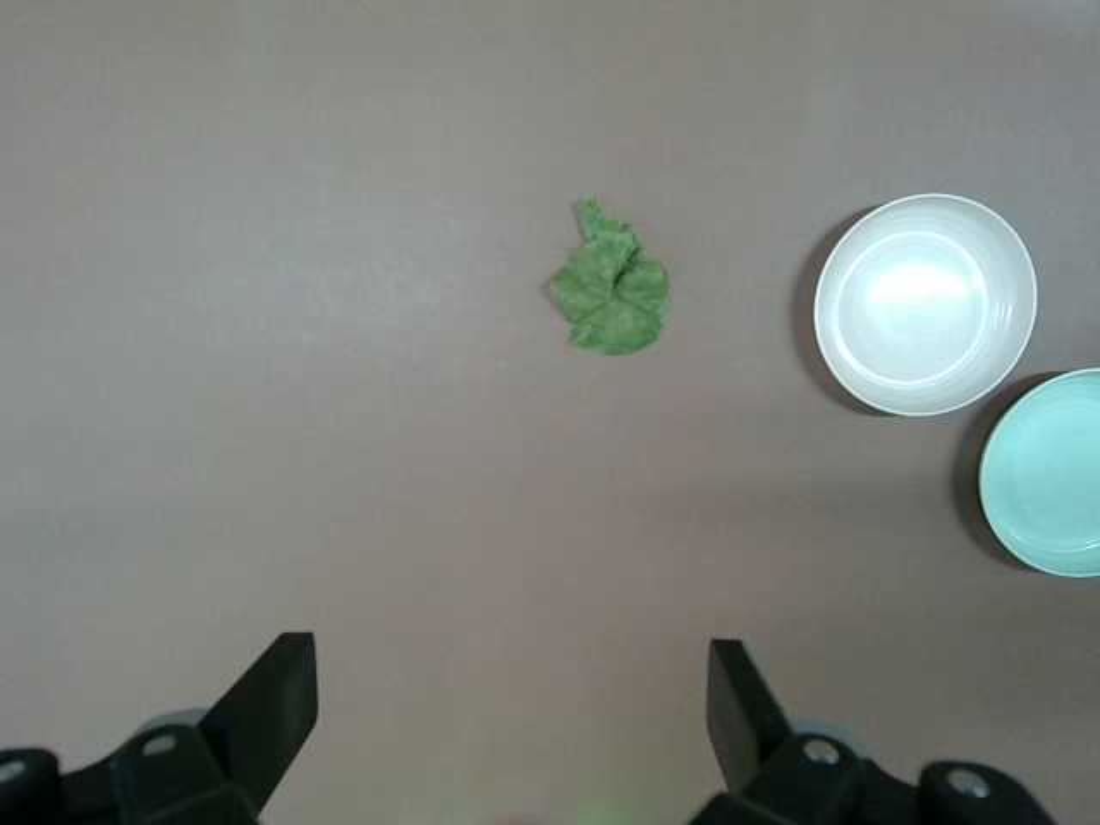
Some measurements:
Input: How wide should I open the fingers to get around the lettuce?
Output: 10.4 centimeters
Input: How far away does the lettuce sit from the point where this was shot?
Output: 61.6 centimeters
